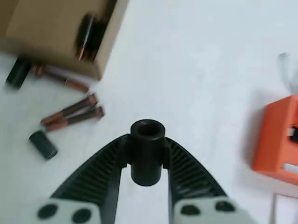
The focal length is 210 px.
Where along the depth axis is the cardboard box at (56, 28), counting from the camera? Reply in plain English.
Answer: From the viewpoint of this photo, the cardboard box at (56, 28) is 11.5 in away.
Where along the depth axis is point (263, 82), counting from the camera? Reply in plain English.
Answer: From the viewpoint of this photo, point (263, 82) is 12.6 in away.
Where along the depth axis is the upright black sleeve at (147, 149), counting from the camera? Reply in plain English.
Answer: From the viewpoint of this photo, the upright black sleeve at (147, 149) is 4.7 in away.
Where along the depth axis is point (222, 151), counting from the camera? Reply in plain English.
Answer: From the viewpoint of this photo, point (222, 151) is 11.5 in away.
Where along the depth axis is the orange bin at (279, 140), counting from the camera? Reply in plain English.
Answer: From the viewpoint of this photo, the orange bin at (279, 140) is 10.3 in away.
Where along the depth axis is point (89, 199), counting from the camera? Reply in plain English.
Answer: From the viewpoint of this photo, point (89, 199) is 3.2 in away.
